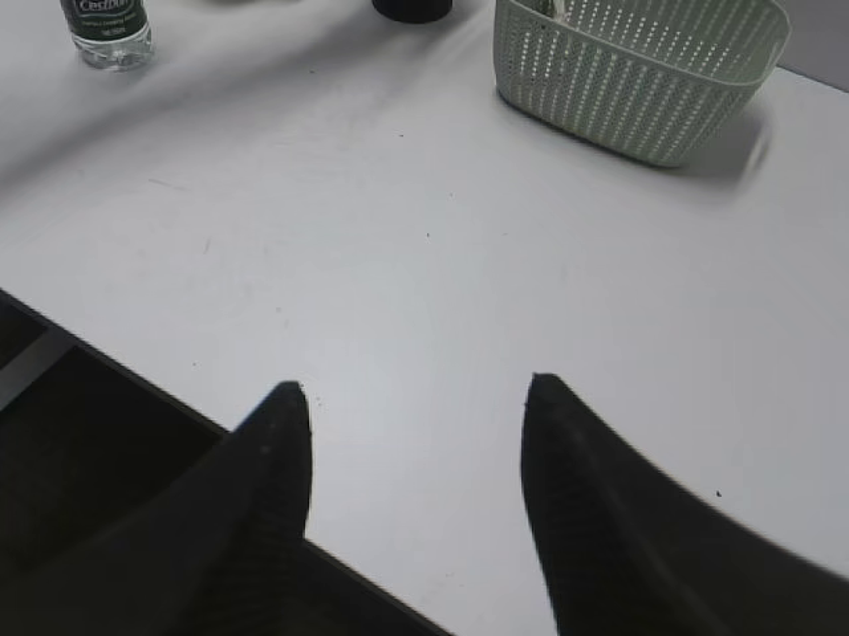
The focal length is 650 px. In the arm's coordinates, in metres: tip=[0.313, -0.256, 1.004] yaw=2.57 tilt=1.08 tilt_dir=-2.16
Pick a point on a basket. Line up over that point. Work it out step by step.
Basket: at (641, 78)
Where the gripper would land: below the image
Offset right in the image ~ 0.161 m
Offset up in the image ~ 0.330 m
Image right, in the arm's axes = (cos(yaw), sin(yaw)) = (cos(2.57), sin(2.57)) = (-0.841, 0.541)
Image up, in the arm's axes = (-sin(yaw), cos(yaw)) = (-0.541, -0.841)
Move = offset right * image right + offset up * image up = 0.161 * (-0.841, 0.541) + 0.330 * (-0.541, -0.841) = (-0.314, -0.190) m
Target = tip + move = (0.313, -0.256) + (-0.314, -0.190) = (-0.001, -0.446) m
Distance to move = sqrt((-0.314)**2 + (-0.190)**2) = 0.367 m
Already lined up (within 0.02 m)? 0.367 >= 0.02, so no
